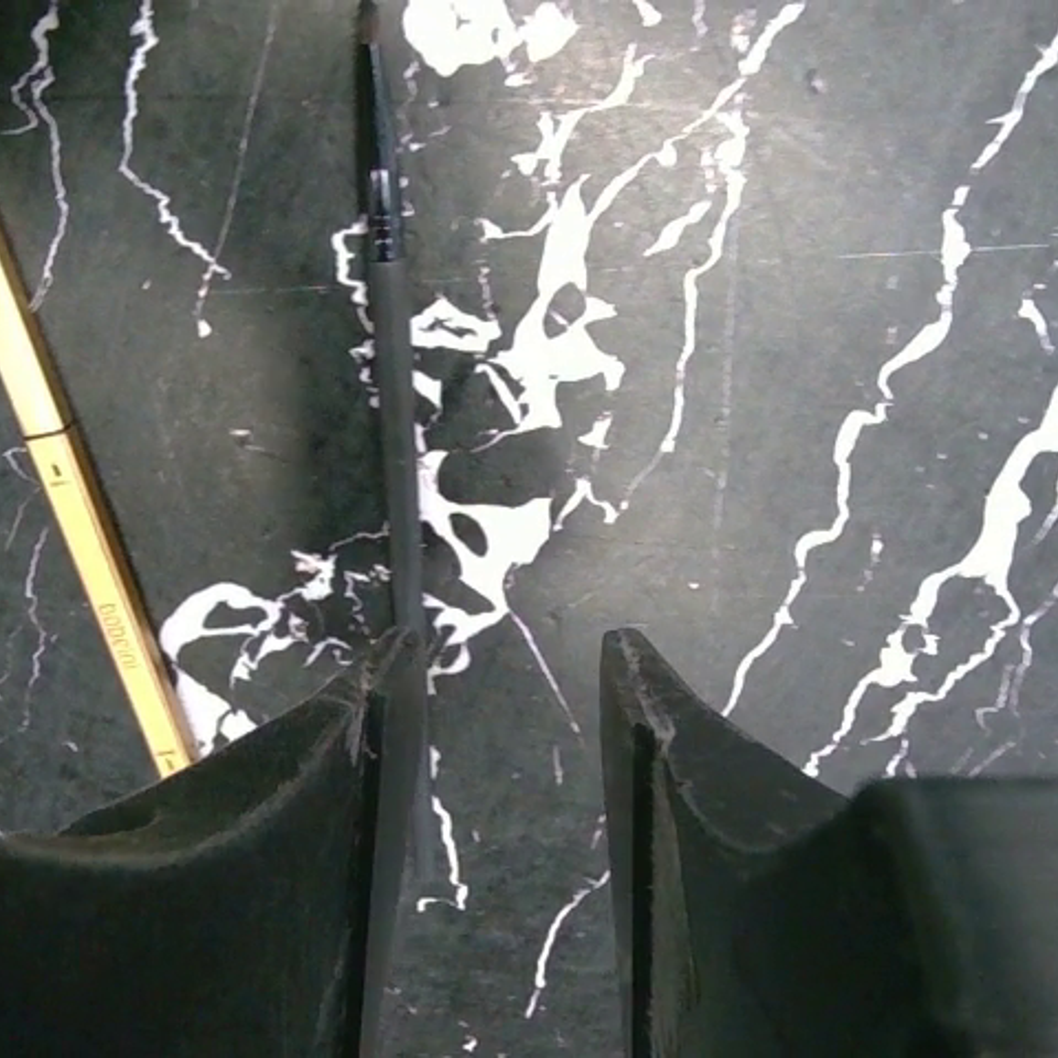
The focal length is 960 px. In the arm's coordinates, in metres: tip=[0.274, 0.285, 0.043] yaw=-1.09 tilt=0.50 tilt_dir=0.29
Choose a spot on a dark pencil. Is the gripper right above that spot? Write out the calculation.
Dark pencil: at (384, 331)
Where the gripper would land: (495, 574)
Offset right in the picture ≈ -0.017 m
Offset up in the picture ≈ 0.045 m
Picture right, in the arm's axes = (cos(yaw), sin(yaw)) = (cos(-1.09), sin(-1.09)) = (0.462, -0.887)
Picture up, in the arm's axes = (-sin(yaw), cos(yaw)) = (0.887, 0.462)
Move = offset right × picture right + offset up × picture up = -0.017 × (0.462, -0.887) + 0.045 × (0.887, 0.462) = (0.032, 0.036) m
New position = tip + move = (0.274, 0.285) + (0.032, 0.036) = (0.306, 0.321) m
Length of the move = √(0.032² + 0.036²) = 0.048 m
Lined up (within 0.02 m)? 0.048 ≥ 0.02, so no
